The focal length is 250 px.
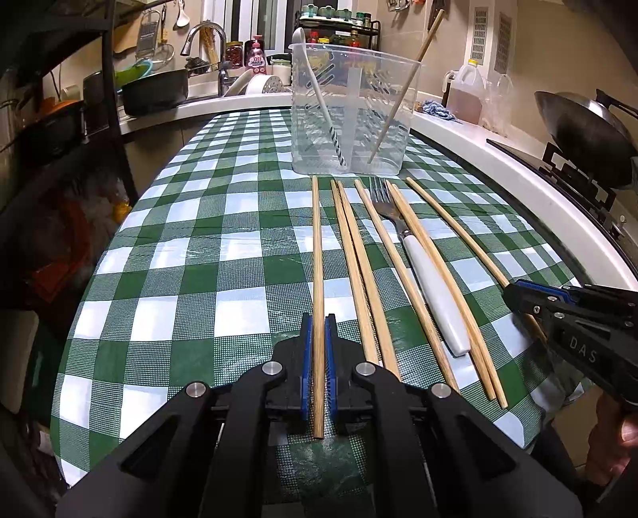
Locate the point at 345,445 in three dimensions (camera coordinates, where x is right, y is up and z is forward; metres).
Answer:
(0.011, -0.080, 0.083)

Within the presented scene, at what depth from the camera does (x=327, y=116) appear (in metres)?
0.235

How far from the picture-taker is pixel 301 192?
23.5cm

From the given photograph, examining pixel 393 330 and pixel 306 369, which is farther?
pixel 393 330

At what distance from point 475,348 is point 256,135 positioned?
44.5 centimetres

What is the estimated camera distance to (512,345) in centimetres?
11.9

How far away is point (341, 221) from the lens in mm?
196

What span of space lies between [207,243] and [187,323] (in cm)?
7.1

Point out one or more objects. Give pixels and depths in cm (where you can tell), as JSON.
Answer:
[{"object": "clear plastic utensil holder", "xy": [353, 112]}, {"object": "white-handled fork", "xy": [423, 271], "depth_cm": 15.3}, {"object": "black rack", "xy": [111, 120]}, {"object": "wok", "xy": [586, 132]}, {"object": "white spoon", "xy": [315, 92], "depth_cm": 21.4}]

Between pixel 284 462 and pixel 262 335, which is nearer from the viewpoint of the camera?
pixel 284 462

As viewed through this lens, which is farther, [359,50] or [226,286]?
[359,50]

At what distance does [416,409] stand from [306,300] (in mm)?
91

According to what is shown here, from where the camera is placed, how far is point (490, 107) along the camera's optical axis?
0.578m

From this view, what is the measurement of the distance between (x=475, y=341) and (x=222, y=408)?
13.6 cm

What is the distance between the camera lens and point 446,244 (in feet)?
0.628

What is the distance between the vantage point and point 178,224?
189mm

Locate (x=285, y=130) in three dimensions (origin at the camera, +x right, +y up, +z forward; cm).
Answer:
(-6.6, 24.9, 42.5)

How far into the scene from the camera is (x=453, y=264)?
6.84 inches
